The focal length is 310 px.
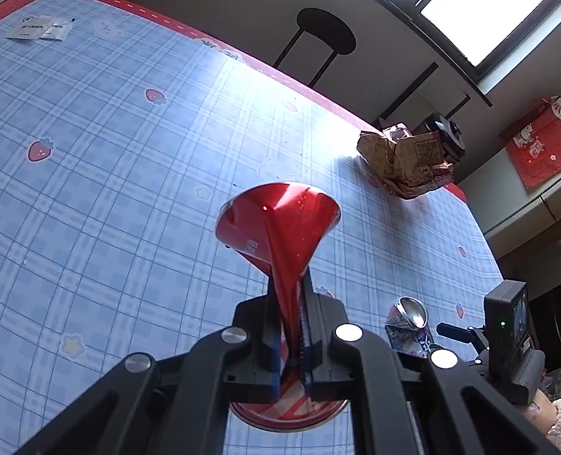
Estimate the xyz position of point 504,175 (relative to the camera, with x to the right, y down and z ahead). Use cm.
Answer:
(137.0, -28.5, 148.9)

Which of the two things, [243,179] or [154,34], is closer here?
[243,179]

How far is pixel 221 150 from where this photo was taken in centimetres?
33.8

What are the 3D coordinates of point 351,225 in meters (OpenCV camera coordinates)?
(0.093, -0.002, 0.395)

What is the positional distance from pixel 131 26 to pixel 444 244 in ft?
2.190

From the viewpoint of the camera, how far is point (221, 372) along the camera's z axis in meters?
0.065

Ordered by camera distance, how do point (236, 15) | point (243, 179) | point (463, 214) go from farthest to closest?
1. point (236, 15)
2. point (463, 214)
3. point (243, 179)

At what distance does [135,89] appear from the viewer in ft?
1.017

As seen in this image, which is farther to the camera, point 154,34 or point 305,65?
point 305,65

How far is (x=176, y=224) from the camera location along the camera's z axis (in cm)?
26.5

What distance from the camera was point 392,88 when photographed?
4.443ft

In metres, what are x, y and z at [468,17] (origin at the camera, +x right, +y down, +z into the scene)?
(0.989, -1.078, 1.091)

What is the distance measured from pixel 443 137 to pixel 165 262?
52.66 inches

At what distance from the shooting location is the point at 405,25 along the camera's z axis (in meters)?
1.039

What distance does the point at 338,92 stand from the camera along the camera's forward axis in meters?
1.376

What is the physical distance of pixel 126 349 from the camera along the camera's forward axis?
7.52 inches

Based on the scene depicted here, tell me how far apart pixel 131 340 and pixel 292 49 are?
50.85 inches

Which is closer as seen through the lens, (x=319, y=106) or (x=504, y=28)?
(x=319, y=106)

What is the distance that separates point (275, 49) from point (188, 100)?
1006 millimetres

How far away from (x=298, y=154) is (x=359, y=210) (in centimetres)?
11.6

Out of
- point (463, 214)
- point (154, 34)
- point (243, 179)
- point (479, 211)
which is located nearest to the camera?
point (243, 179)

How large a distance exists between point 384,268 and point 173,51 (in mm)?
435

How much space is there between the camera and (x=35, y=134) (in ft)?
0.707
